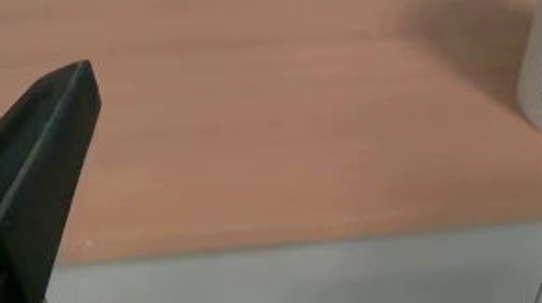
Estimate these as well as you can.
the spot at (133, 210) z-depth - 17.4 in.
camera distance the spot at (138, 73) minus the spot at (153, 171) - 4.4 in.
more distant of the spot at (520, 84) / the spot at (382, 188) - The spot at (520, 84).
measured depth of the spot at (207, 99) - 21.5 in.
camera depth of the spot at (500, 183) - 17.7 in.
